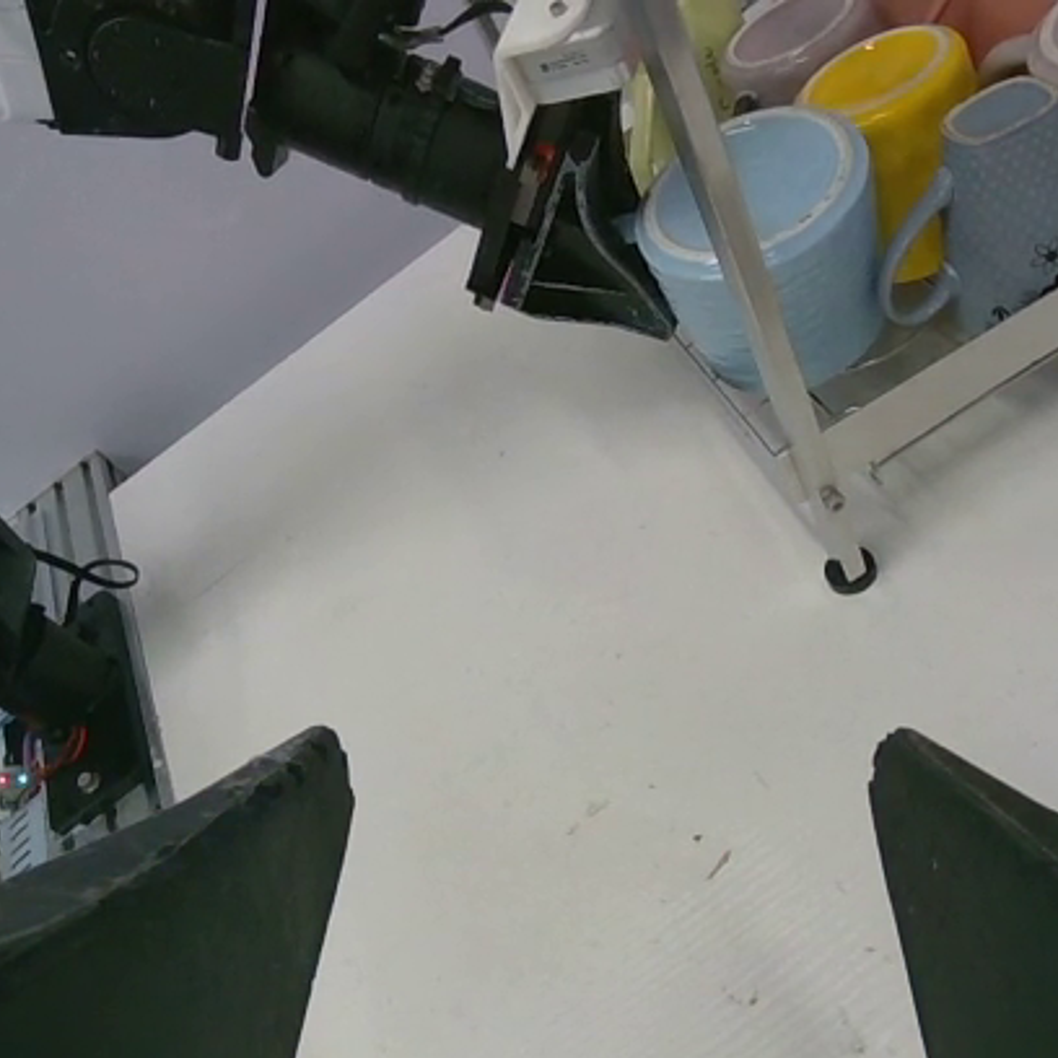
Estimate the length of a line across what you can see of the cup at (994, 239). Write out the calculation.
True size ≈ 7.0 cm
Endpoints: (944, 154), (1031, 301)
Size in the image = √((1031 - 944)² + (301 - 154)²) = 171 px
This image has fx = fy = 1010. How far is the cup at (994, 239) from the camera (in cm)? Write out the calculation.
Distance = focal length · true size / size in the image = 1010 · 7.0 / 171 = 41.3 cm
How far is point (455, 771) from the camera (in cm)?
50.2
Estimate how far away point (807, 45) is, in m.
0.495
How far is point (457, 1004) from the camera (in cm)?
42.7
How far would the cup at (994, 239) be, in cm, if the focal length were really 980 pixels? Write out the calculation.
Distance = focal length · true size / size in the image = 980 · 7.0 / 171 = 40.1 cm
